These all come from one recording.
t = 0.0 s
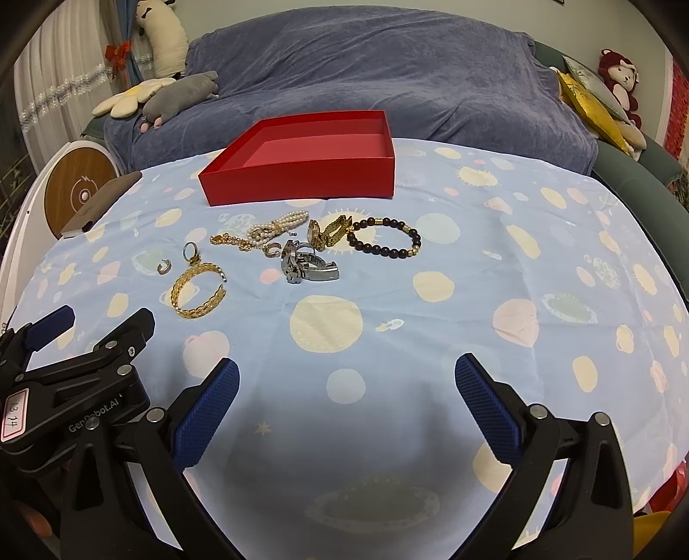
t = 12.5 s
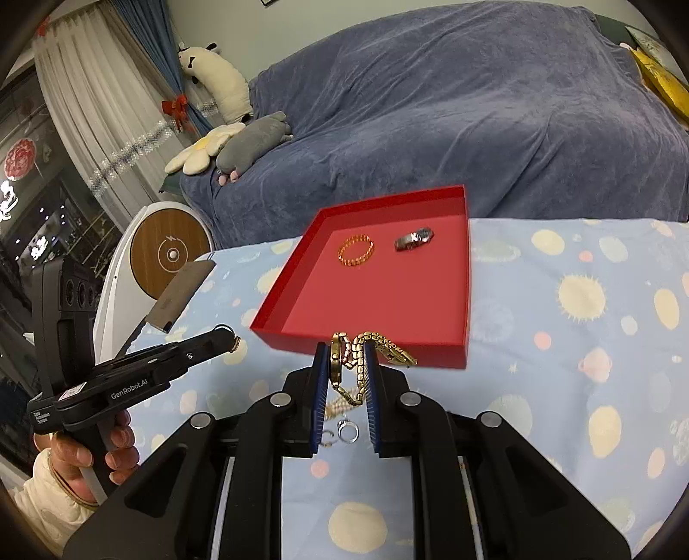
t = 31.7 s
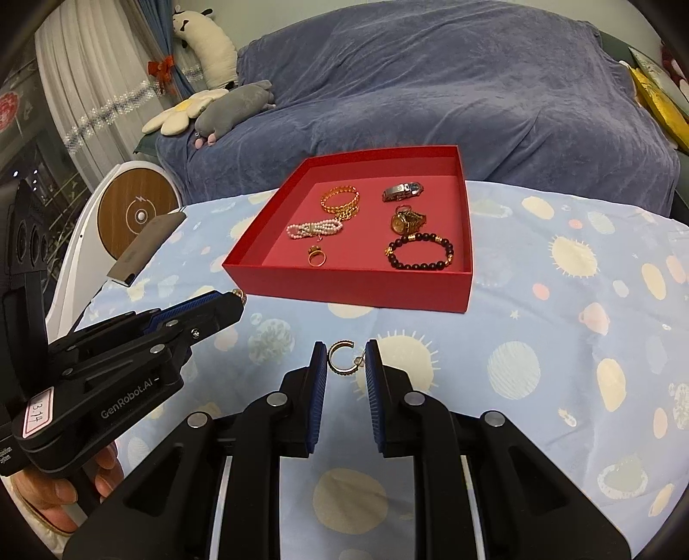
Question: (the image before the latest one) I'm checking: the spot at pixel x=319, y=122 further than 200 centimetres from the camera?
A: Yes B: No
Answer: B

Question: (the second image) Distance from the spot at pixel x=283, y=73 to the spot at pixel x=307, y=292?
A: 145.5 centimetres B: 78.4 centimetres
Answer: A

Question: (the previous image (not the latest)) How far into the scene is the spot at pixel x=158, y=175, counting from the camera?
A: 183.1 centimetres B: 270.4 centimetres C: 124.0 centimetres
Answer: C

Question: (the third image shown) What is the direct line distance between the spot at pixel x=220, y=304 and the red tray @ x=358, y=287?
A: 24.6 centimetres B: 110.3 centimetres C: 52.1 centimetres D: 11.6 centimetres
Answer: D

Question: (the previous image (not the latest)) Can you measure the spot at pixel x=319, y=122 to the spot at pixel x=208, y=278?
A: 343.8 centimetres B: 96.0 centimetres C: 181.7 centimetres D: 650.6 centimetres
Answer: B

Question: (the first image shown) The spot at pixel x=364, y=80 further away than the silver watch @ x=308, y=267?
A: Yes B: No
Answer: A

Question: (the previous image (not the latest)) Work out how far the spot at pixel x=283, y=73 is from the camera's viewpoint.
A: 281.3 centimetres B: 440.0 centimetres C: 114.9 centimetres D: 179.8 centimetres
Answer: C

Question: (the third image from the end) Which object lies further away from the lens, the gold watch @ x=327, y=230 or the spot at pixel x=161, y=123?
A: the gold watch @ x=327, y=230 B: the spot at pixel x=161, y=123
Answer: B

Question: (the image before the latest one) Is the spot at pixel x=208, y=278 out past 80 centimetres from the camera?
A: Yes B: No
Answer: B

